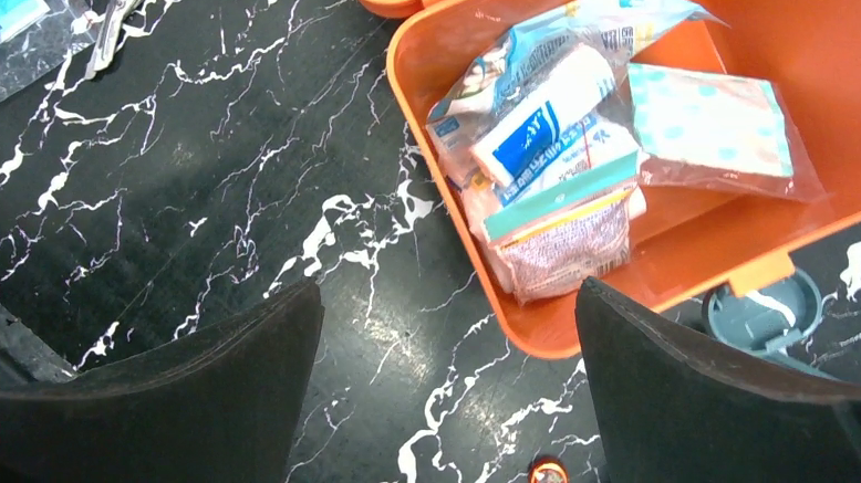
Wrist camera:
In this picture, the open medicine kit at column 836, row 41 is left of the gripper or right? right
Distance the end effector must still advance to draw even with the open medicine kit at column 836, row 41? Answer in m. 0.138
